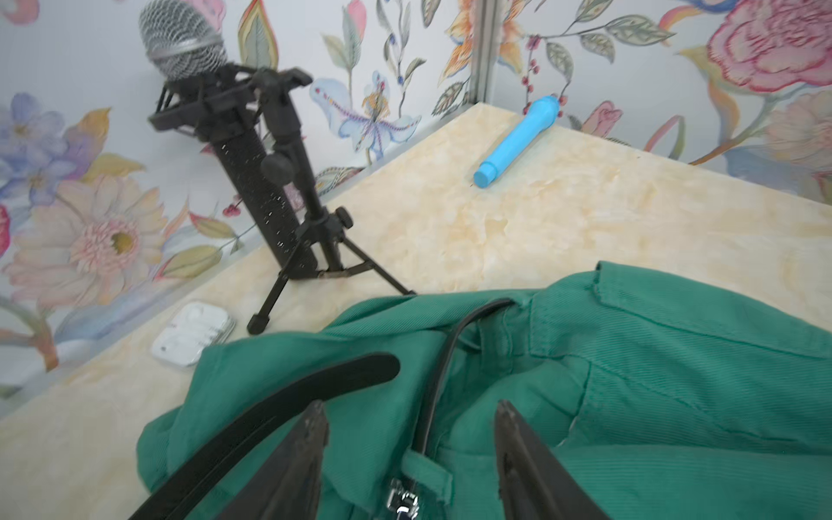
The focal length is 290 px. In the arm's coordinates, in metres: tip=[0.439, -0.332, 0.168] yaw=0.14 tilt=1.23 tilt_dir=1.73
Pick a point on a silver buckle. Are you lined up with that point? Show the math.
Silver buckle: at (404, 499)
Where the gripper would land if lowered straight down: (422, 473)
Gap right in the image ≈ -0.010 m
Gap up in the image ≈ -0.010 m
Image right, in the arm's axes = (cos(yaw), sin(yaw)) = (cos(0.14), sin(0.14)) = (0.990, 0.140)
Image up, in the arm's axes = (-sin(yaw), cos(yaw)) = (-0.140, 0.990)
Move = gap right × image right + gap up × image up = -0.010 × (0.990, 0.140) + (-0.010) × (-0.140, 0.990) = (-0.009, -0.011) m
New position = tip + move = (0.439, -0.332) + (-0.009, -0.011) = (0.430, -0.343) m
Length of the move = √((-0.009)² + (-0.011)²) = 0.014 m
Lined up (within 0.02 m)? 0.014 < 0.02, so yes
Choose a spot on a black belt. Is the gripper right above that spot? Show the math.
Black belt: at (278, 406)
Where the gripper would land if lowered straight down: (422, 473)
Gap right in the image ≈ -0.097 m
Gap up in the image ≈ 0.038 m
Image right, in the arm's axes = (cos(yaw), sin(yaw)) = (cos(0.14), sin(0.14)) = (0.990, 0.140)
Image up, in the arm's axes = (-sin(yaw), cos(yaw)) = (-0.140, 0.990)
Move = gap right × image right + gap up × image up = -0.097 × (0.990, 0.140) + 0.038 × (-0.140, 0.990) = (-0.101, 0.024) m
New position = tip + move = (0.439, -0.332) + (-0.101, 0.024) = (0.338, -0.308) m
Length of the move = √((-0.101)² + 0.024²) = 0.104 m
Lined up (within 0.02 m)? 0.104 ≥ 0.02, so no
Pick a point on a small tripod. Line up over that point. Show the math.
Small tripod: at (300, 167)
Where the gripper would land if lowered straight down: (422, 473)
Gap right in the image ≈ -0.081 m
Gap up in the image ≈ 0.163 m
Image right, in the arm's axes = (cos(yaw), sin(yaw)) = (cos(0.14), sin(0.14)) = (0.990, 0.140)
Image up, in the arm's axes = (-sin(yaw), cos(yaw)) = (-0.140, 0.990)
Move = gap right × image right + gap up × image up = -0.081 × (0.990, 0.140) + 0.163 × (-0.140, 0.990) = (-0.103, 0.150) m
New position = tip + move = (0.439, -0.332) + (-0.103, 0.150) = (0.336, -0.182) m
Length of the move = √((-0.103)² + 0.150²) = 0.182 m
Lined up to begin with (within 0.02 m)? 0.182 ≥ 0.02, so no
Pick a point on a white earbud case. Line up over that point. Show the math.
White earbud case: at (193, 332)
Where the gripper would land if lowered straight down: (422, 473)
Gap right in the image ≈ -0.217 m
Gap up in the image ≈ 0.114 m
Image right, in the arm's axes = (cos(yaw), sin(yaw)) = (cos(0.14), sin(0.14)) = (0.990, 0.140)
Image up, in the arm's axes = (-sin(yaw), cos(yaw)) = (-0.140, 0.990)
Move = gap right × image right + gap up × image up = -0.217 × (0.990, 0.140) + 0.114 × (-0.140, 0.990) = (-0.231, 0.082) m
New position = tip + move = (0.439, -0.332) + (-0.231, 0.082) = (0.208, -0.250) m
Length of the move = √((-0.231)² + 0.082²) = 0.245 m
Lined up to begin with (within 0.02 m)? 0.245 ≥ 0.02, so no
